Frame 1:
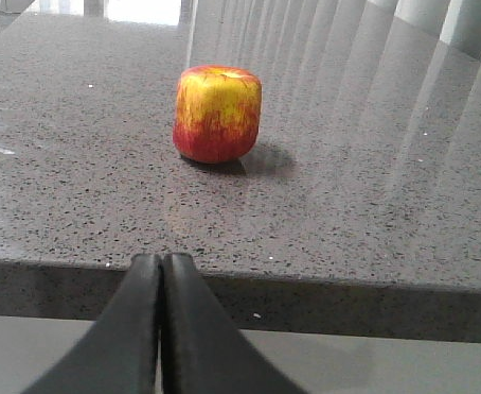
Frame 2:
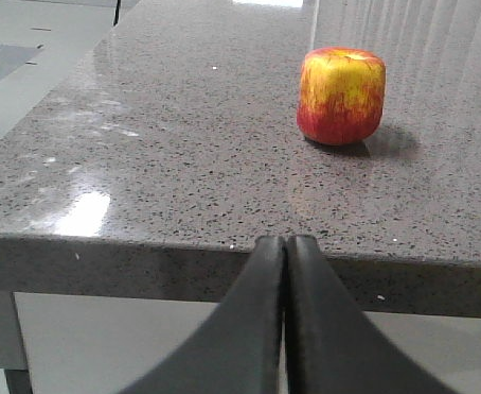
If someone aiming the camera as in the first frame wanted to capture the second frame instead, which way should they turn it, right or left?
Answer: Left.
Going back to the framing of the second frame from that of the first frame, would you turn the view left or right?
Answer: Left.
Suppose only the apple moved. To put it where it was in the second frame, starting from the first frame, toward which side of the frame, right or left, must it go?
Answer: Right.
